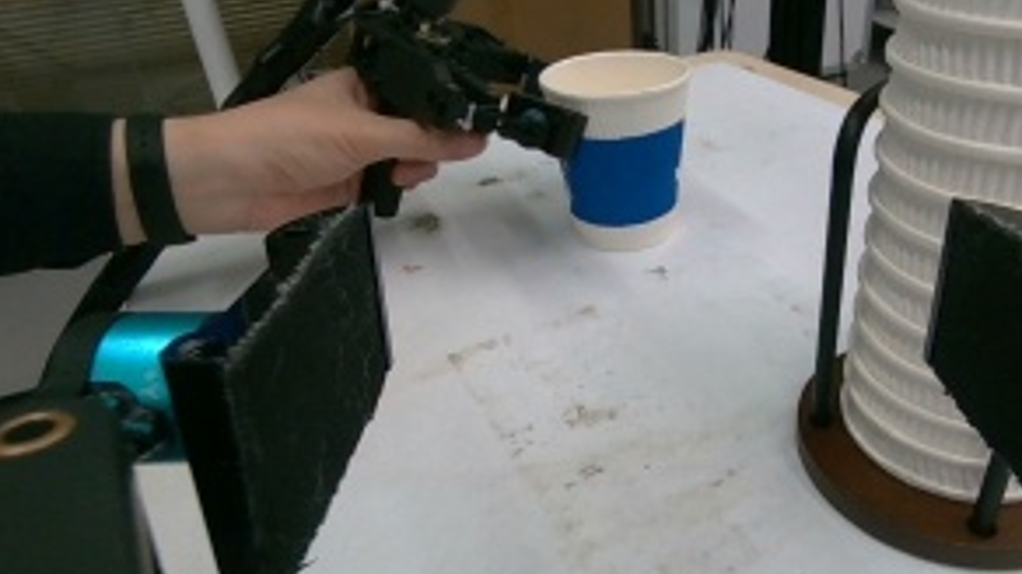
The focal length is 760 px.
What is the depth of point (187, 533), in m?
0.27
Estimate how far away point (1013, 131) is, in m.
0.18
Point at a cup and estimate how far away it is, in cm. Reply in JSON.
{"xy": [628, 106], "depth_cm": 37.7}
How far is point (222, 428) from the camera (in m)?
0.07
